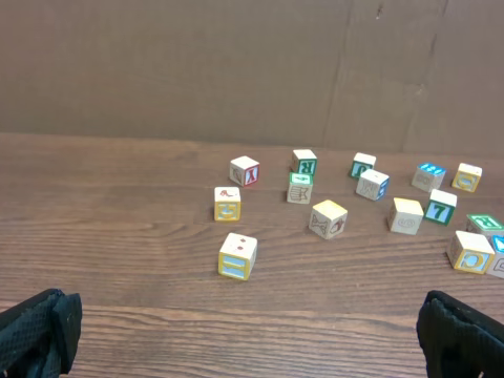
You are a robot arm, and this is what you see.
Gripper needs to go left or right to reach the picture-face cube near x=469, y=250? right
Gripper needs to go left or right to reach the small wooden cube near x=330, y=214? right
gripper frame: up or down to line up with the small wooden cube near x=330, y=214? down
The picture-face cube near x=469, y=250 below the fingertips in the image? no
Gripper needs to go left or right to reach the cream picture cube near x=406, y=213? right
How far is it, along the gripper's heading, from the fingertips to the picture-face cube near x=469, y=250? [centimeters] 21.3cm
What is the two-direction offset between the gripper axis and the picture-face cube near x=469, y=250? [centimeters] 23.9cm right and 13.5cm down
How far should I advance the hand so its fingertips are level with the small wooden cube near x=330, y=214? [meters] 0.261m
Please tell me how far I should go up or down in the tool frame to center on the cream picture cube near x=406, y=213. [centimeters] 12.7cm down
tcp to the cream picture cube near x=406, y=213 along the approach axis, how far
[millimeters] 273mm
